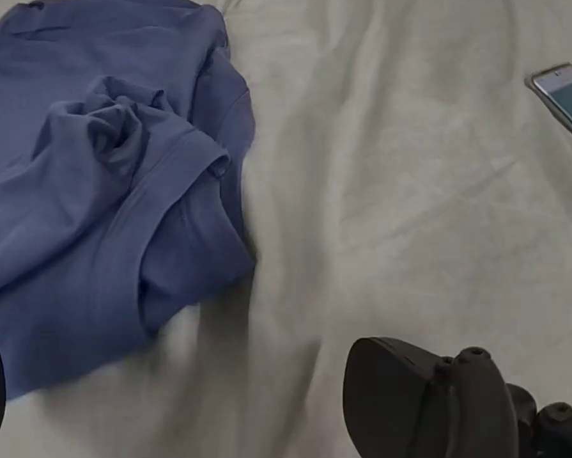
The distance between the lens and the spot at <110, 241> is 16.5 centimetres.
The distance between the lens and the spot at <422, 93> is 21.4 centimetres.
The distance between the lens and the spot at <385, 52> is 23.6 centimetres.
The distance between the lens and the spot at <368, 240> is 15.8 centimetres.
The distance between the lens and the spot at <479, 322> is 14.2 centimetres.
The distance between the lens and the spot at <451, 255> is 15.9 centimetres.
